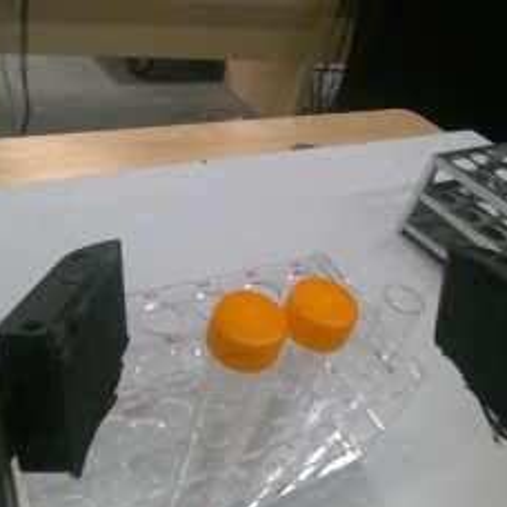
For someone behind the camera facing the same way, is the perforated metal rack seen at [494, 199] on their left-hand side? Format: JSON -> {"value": "no"}
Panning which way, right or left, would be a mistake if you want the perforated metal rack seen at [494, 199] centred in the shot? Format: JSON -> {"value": "left"}
